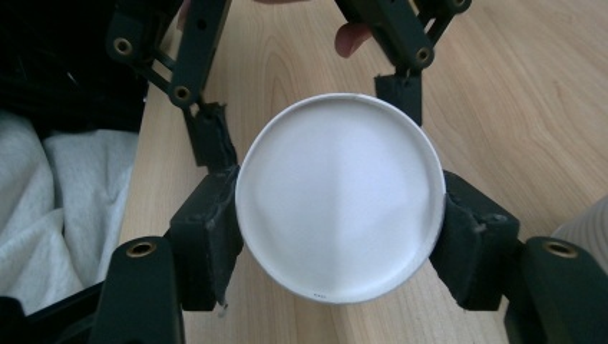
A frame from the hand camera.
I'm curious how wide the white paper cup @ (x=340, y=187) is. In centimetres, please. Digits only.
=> 5.5
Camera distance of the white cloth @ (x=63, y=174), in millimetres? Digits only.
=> 250
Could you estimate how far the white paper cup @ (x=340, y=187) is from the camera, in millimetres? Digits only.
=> 84
